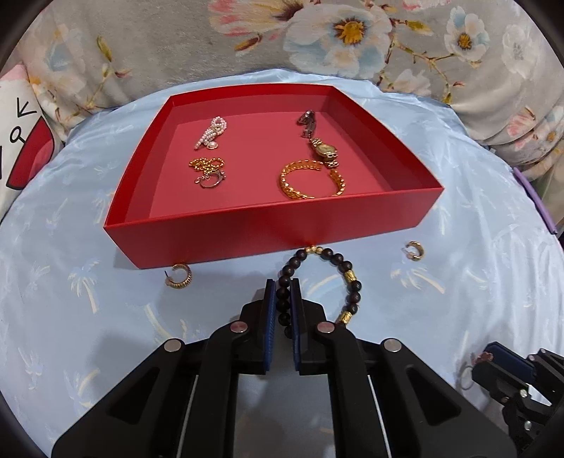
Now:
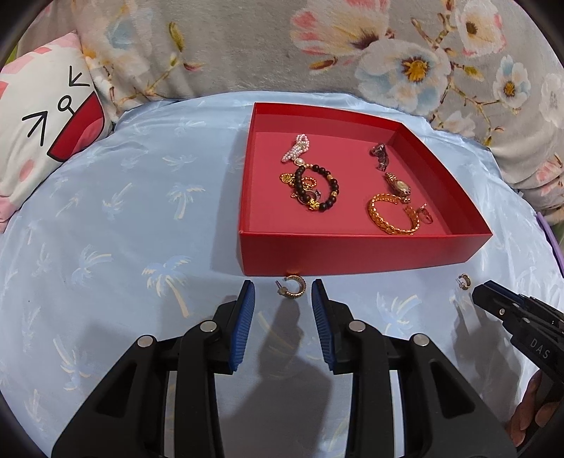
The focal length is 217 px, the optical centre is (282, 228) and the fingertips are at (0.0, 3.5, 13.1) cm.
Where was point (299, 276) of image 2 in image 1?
[185, 263]
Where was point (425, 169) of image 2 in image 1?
[359, 129]
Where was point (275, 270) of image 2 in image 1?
[164, 260]
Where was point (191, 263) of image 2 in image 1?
[101, 263]
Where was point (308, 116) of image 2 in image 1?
[226, 98]
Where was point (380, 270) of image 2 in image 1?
[293, 247]
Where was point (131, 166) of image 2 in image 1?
[68, 182]
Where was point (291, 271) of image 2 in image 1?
[178, 259]
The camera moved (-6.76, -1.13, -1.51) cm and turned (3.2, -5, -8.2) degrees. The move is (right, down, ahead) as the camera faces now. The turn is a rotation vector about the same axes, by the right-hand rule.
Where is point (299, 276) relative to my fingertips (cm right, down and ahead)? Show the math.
Same point in image 1: (185, 263)
Lens distortion: too large to triangulate
Depth ≈ 15.4 cm
Right of the camera = (x − centre x) × depth / focal length = (299 − 282) × 15.4 / 217 = 1.2 cm
Down from the camera = (y − centre y) × depth / focal length = (276 − 228) × 15.4 / 217 = 3.4 cm
Offset = (right, down, depth) − fingertips = (1.2, 3.4, 15.4) − (0.0, 3.5, 13.1) = (1.2, -0.1, 2.3) cm
If I closed now, would that point be between the fingertips? no
